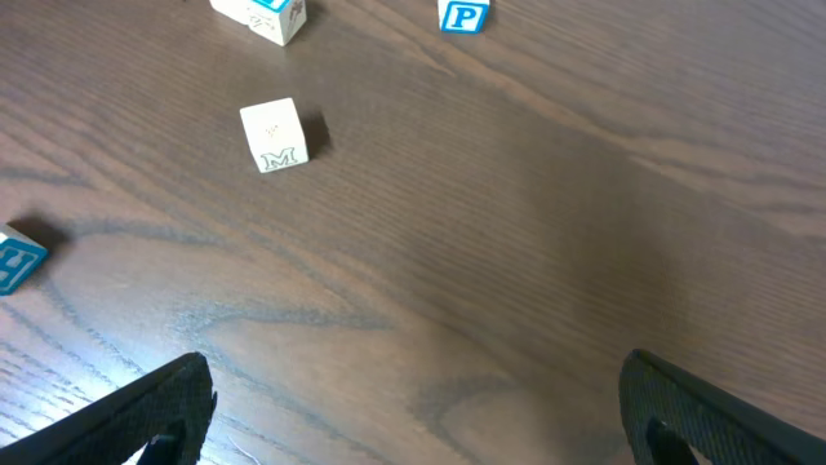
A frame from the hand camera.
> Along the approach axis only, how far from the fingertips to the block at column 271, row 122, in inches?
6.7 in.
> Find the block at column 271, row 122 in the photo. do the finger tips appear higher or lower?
Lower.
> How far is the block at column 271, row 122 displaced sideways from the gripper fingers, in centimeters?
8.0 cm to the left.
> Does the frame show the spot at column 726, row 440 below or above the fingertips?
Below.
